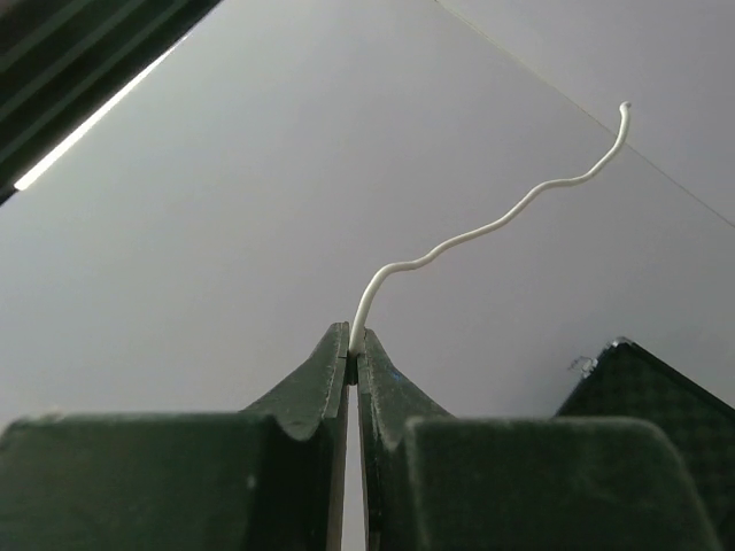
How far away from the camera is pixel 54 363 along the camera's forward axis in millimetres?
558

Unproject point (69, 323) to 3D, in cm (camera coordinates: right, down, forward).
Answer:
(-36.8, 5.5, 56.8)

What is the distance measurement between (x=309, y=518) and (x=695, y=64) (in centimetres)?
68.6

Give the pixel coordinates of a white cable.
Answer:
(481, 230)

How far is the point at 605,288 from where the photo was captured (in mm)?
625

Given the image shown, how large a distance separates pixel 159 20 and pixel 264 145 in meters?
1.77

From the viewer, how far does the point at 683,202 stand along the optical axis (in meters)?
0.66

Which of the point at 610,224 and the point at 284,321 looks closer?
the point at 284,321

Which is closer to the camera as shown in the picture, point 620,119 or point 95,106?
point 620,119

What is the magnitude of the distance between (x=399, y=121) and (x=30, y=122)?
1786mm

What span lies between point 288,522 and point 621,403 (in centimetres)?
60.7

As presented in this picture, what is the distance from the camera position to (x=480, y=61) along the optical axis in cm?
67.9

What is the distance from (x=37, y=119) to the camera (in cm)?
177.2

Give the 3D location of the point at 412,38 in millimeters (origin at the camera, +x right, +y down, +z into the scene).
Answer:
(83, -366, 679)

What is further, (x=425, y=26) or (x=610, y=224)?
(x=425, y=26)

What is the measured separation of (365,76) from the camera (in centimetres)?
66.3

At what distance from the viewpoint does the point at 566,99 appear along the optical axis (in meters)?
0.68

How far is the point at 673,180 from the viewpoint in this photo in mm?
662
